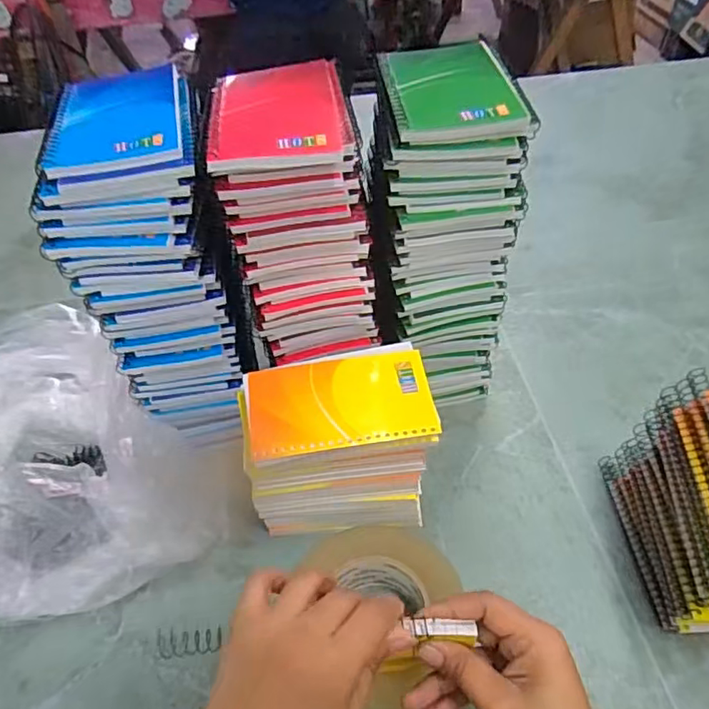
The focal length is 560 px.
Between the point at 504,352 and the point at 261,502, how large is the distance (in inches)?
12.22

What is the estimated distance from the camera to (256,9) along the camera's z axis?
1490 mm

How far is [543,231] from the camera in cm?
76.2

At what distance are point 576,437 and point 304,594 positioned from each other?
1.126 feet

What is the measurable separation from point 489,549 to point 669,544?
0.135 m

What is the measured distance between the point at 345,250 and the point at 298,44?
4.158 feet

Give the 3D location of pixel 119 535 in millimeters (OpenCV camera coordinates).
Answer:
(-170, 132, 401)

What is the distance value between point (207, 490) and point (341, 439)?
177mm

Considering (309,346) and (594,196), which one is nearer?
(309,346)

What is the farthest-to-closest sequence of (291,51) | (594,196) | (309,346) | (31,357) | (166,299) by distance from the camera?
(291,51)
(594,196)
(31,357)
(309,346)
(166,299)

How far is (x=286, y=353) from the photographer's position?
47.6cm

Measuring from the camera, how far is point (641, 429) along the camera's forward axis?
453 millimetres

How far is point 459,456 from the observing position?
1.715 feet

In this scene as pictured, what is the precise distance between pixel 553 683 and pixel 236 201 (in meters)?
0.338

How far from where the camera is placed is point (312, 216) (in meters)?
0.394

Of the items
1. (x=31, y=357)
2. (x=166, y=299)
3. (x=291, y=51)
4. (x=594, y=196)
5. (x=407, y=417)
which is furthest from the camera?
(x=291, y=51)

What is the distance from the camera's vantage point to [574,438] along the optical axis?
1.733 feet

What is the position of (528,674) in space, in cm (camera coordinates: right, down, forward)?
(8.9, 16.5, 27.2)

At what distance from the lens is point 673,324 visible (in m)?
0.631

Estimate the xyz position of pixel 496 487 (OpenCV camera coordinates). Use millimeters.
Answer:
(129, 122, 498)

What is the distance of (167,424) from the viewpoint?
501 mm

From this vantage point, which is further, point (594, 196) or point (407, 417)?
point (594, 196)
